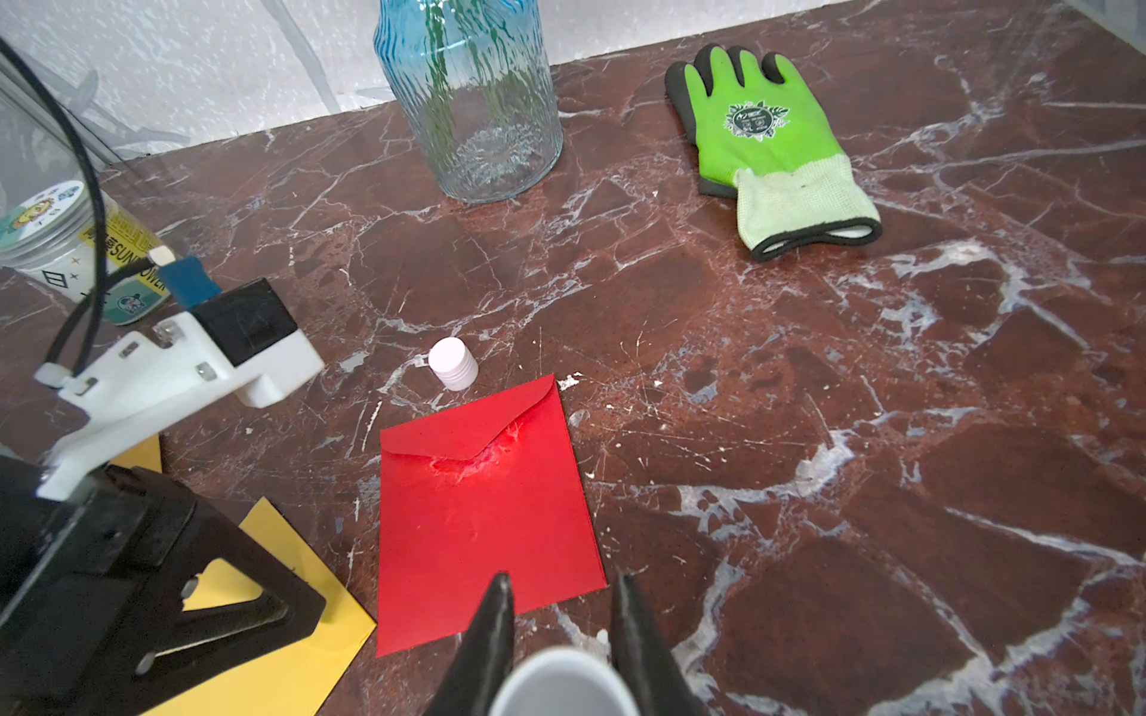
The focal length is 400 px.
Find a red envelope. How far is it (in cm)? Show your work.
Location: (483, 496)
Opposite edges: (381, 542), (580, 480)
Span in the image = √((580 − 381)² + (542 − 480)²) = 208 px
Real span ≈ 10.9 cm
Distance from the camera = focal length × real span / span in the image = 400 × 10.9 / 208 = 21.0 cm
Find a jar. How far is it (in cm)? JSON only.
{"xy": [459, 51], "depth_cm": 27.0}
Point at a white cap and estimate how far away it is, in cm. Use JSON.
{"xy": [451, 359], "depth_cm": 24.0}
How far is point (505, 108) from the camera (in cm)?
30.1
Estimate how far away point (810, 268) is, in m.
0.248
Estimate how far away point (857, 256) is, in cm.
24.5
